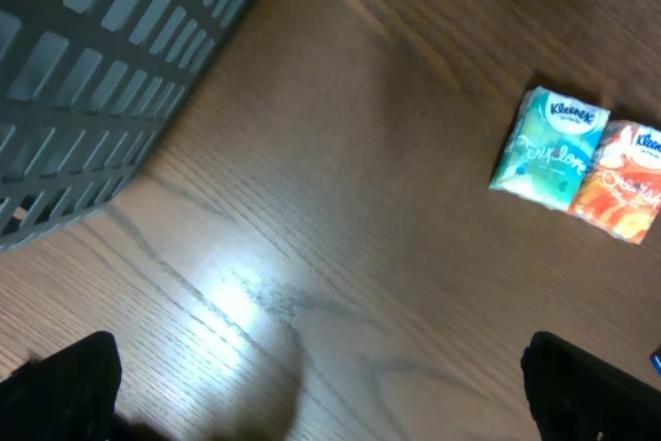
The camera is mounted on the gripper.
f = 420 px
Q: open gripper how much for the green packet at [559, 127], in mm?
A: 54
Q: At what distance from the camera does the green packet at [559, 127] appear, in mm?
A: 281
